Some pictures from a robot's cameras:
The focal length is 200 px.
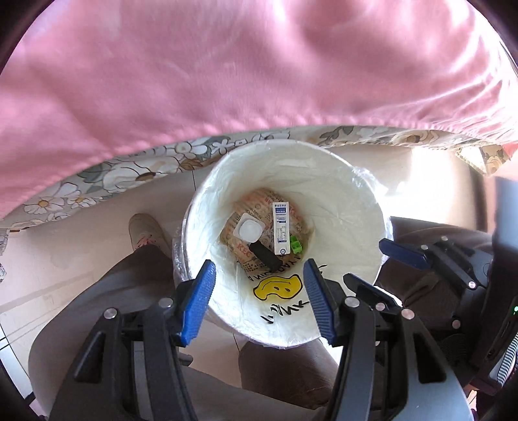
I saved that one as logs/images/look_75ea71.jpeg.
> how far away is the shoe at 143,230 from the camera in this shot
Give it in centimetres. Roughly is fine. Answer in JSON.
{"value_cm": 41}
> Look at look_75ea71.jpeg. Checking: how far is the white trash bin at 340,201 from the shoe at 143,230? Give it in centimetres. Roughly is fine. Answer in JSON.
{"value_cm": 42}
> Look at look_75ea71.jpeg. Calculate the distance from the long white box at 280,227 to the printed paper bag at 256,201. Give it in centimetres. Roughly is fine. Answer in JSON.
{"value_cm": 8}
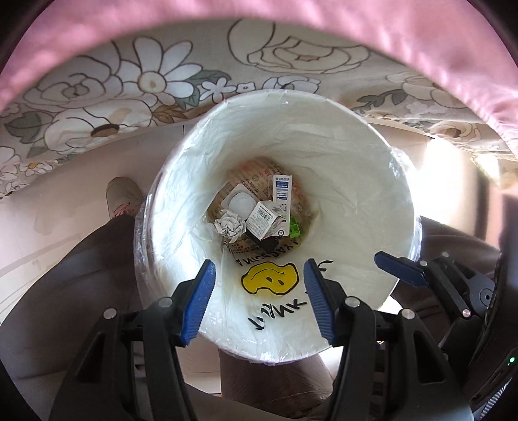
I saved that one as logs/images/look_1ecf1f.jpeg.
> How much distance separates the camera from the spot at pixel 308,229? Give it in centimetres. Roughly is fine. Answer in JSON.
{"value_cm": 39}
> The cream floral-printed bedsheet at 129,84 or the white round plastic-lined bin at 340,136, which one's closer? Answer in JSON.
{"value": "cream floral-printed bedsheet"}
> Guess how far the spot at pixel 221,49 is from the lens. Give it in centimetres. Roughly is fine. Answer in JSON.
{"value_cm": 7}
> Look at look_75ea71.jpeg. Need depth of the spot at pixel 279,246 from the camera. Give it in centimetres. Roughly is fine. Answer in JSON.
{"value_cm": 44}
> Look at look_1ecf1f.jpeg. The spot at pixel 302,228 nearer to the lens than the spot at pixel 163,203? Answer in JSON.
{"value": false}
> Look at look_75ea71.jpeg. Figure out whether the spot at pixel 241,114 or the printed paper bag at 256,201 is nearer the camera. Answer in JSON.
{"value": "spot at pixel 241,114"}
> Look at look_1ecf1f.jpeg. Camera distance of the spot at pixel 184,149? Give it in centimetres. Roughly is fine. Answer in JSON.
{"value_cm": 12}
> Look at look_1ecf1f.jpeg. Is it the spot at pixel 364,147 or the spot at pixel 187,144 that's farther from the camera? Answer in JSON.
{"value": "spot at pixel 364,147"}
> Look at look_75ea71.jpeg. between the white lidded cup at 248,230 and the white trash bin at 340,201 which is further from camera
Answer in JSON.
{"value": "white lidded cup"}
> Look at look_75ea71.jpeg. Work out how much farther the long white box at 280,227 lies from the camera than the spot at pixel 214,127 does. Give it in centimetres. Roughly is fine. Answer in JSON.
{"value_cm": 34}
